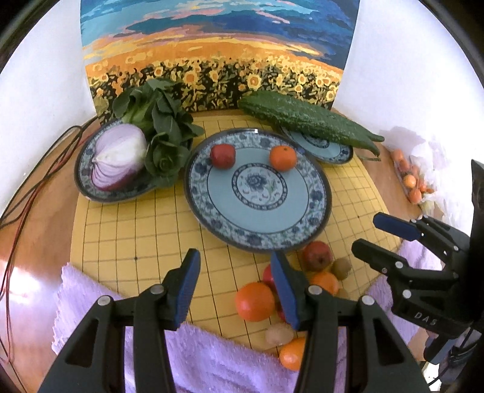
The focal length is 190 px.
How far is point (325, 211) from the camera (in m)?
0.20
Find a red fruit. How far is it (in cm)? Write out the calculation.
Position in the image: (222, 154)
Edge pixels: (210, 156), (235, 156)
Size in the image = 235 - 210 = 25 px
Actual size ≈ 2.8 cm
Distance from the camera = focal length × actual size / size in the image = 190 × 2.8 / 25 = 21.3 cm
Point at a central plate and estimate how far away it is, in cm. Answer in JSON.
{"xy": [257, 208], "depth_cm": 20.1}
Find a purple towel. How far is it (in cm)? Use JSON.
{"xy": [205, 362], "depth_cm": 11.8}
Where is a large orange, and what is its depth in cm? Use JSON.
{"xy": [326, 280], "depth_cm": 14.7}
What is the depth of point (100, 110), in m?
0.21
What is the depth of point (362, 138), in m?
0.25
